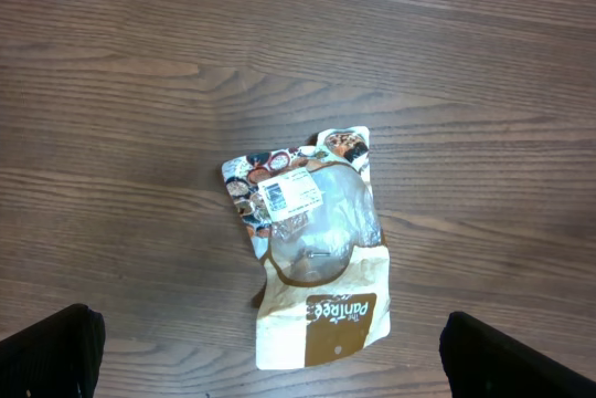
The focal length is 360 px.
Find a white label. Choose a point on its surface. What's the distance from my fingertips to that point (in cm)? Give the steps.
Where the fingertips would meet: pixel (266, 327), depth ≈ 9.5 cm
White label: pixel (291, 194), depth ≈ 31.7 cm
Forward = object depth - fingertip depth = 31.7 - 9.5 = 22.2 cm
Right of the fingertips ≈ 2.0 cm
Down from the fingertips ≈ -3.9 cm
Distance = √(forward² + right² + down²) = √(22.2² + 2.0² + (-3.9)²) = 22.6 cm
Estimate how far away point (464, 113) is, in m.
0.370
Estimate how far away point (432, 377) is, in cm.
38.6
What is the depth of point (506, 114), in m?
0.373
